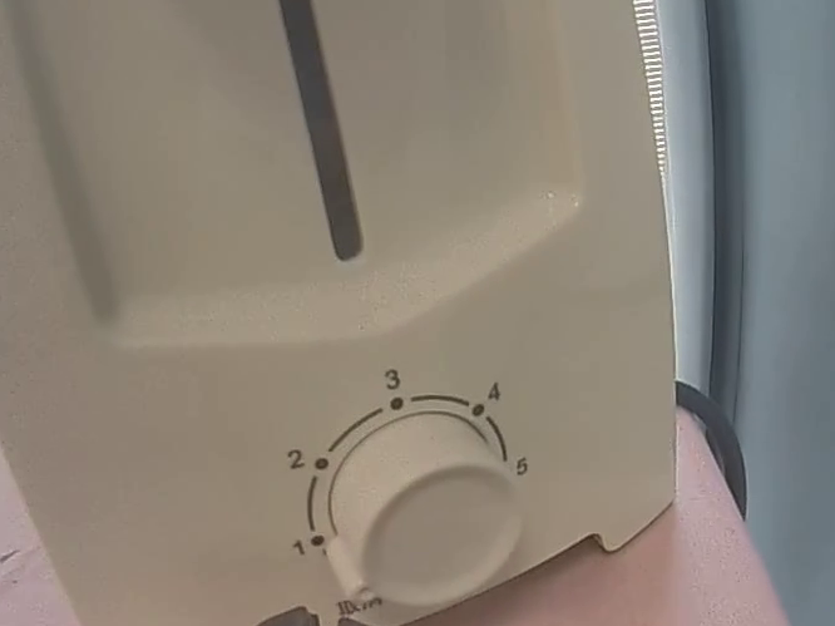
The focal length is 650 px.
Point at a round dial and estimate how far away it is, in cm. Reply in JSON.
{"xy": [424, 508], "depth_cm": 9.2}
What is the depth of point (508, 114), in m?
0.097
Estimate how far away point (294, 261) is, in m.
0.094
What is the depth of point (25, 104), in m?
0.079
